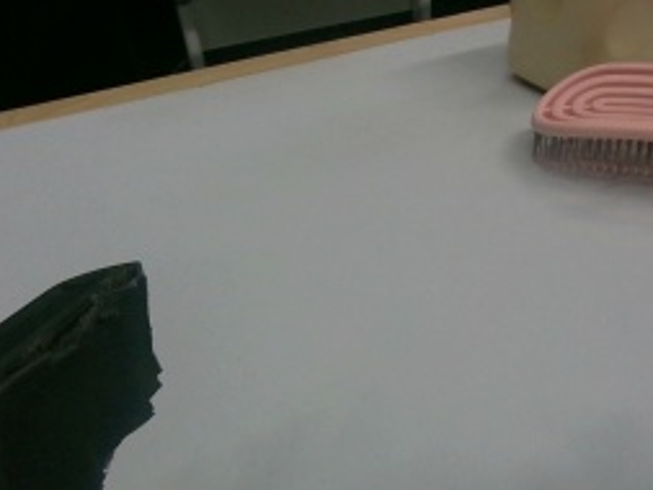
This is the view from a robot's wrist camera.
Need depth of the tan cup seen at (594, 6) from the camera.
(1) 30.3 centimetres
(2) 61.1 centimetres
(1) 30.3 centimetres
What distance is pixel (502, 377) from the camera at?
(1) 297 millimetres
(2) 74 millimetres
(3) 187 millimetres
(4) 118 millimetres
(3) 187 millimetres
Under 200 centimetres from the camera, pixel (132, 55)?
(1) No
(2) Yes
(2) Yes
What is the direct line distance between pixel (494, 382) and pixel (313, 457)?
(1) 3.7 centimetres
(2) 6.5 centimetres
(2) 6.5 centimetres
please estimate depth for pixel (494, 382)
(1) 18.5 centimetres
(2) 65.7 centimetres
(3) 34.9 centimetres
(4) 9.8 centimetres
(1) 18.5 centimetres
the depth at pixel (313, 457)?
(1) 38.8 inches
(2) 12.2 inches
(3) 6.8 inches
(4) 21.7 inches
(3) 6.8 inches
